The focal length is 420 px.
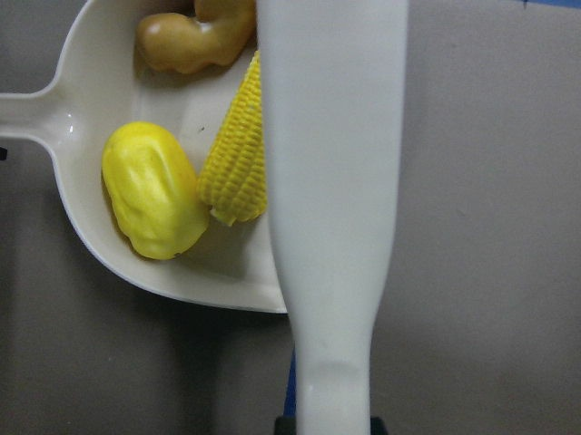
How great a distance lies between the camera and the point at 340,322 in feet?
0.378

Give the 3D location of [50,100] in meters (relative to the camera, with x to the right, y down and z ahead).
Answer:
(-0.159, -0.076, 0.275)

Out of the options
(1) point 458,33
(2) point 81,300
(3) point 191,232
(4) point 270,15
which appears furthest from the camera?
(2) point 81,300

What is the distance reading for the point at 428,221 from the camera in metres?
0.322

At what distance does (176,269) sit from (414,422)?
0.732 feet

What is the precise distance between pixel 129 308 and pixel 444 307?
249 mm

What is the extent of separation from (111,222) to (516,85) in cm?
31.6

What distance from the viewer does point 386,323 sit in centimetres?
33.0

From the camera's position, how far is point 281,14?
0.104 metres

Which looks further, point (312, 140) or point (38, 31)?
point (38, 31)

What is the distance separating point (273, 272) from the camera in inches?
12.86

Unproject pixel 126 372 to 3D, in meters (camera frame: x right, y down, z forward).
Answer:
(-0.134, 0.126, 0.339)

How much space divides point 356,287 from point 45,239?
1.005 feet

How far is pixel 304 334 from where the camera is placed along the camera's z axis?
0.117 m

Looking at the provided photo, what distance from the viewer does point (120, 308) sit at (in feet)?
1.102

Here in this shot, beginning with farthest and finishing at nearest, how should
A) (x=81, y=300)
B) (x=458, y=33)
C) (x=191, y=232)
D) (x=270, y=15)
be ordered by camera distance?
1. (x=81, y=300)
2. (x=458, y=33)
3. (x=191, y=232)
4. (x=270, y=15)

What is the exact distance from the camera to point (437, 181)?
320 mm

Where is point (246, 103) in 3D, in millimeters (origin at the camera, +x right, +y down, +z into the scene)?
(-27, -68, 255)

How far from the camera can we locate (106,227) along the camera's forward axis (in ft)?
0.977

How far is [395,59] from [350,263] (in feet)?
0.177

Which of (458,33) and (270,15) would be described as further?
(458,33)

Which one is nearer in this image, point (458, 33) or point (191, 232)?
point (191, 232)

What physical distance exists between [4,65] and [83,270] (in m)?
0.172
